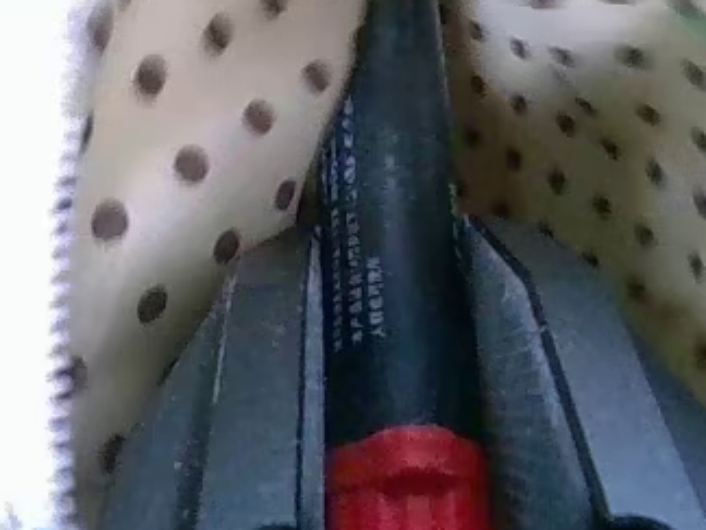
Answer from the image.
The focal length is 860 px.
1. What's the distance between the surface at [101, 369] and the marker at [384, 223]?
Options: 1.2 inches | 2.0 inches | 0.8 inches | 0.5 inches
1.2 inches
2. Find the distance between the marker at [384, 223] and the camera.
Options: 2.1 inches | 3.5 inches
3.5 inches
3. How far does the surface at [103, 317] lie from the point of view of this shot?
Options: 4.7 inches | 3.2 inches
3.2 inches
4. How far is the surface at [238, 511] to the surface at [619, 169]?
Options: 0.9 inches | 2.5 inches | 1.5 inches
2.5 inches
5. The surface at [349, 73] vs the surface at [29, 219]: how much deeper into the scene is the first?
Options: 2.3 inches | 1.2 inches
1.2 inches
